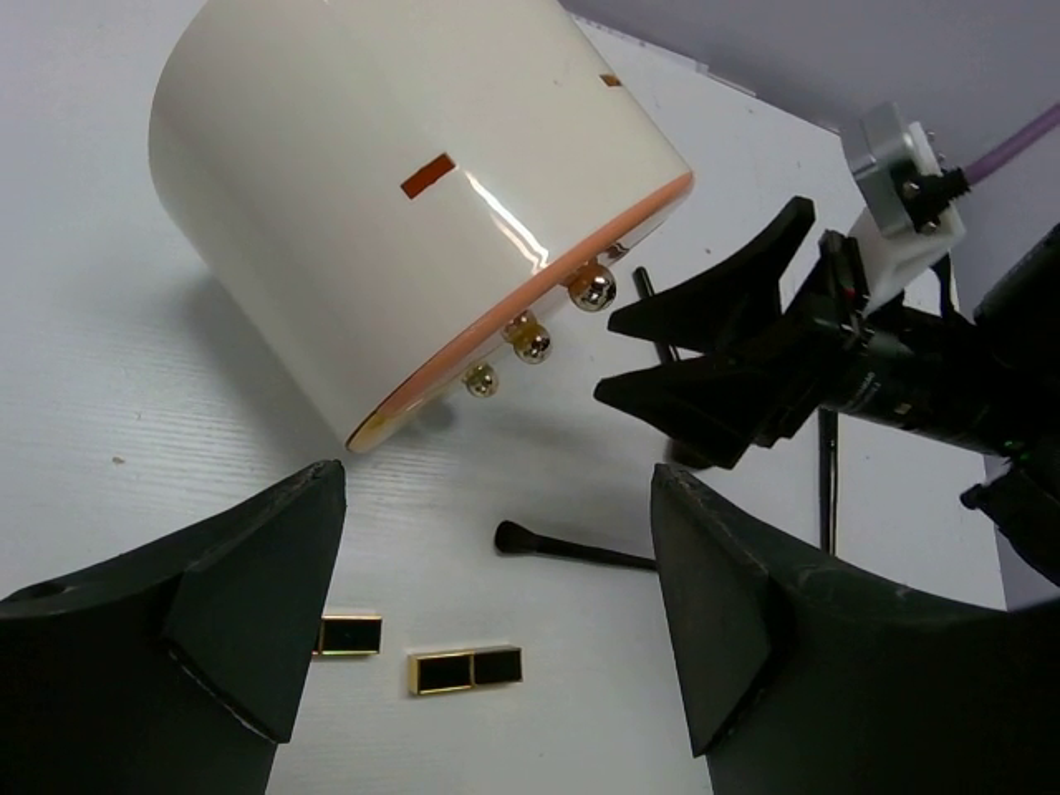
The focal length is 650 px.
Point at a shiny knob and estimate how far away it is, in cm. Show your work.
Location: (593, 289)
Edge pixels: (577, 305), (609, 272)
Apparent size = √((609 − 577)² + (305 − 272)²) = 46 px
True size ≈ 2.1 cm
Depth = focal length × true size / apparent size = 650 × 2.1 / 46 = 29.7 cm
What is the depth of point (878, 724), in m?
0.057
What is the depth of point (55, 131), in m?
0.424
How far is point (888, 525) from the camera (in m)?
0.650
